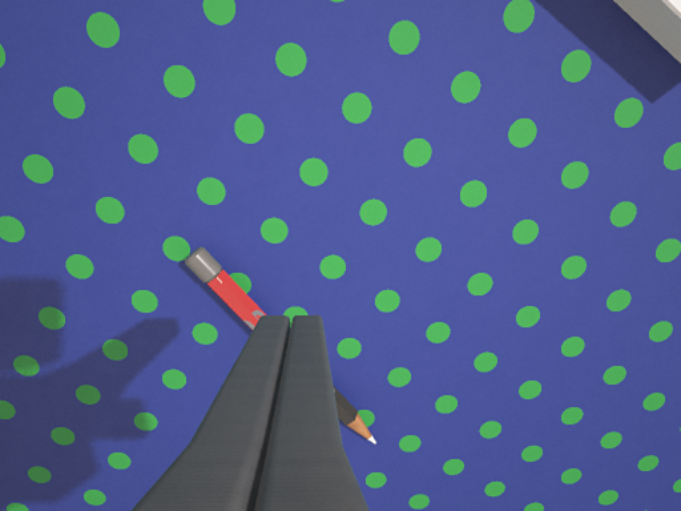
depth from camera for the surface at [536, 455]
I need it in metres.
0.233
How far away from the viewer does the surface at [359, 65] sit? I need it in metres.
0.162
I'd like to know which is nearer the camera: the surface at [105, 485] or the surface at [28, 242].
surface at [28, 242]
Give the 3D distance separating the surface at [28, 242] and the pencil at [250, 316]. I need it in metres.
0.092
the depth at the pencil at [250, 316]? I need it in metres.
0.187
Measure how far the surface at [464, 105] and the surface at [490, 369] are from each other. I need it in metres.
0.118
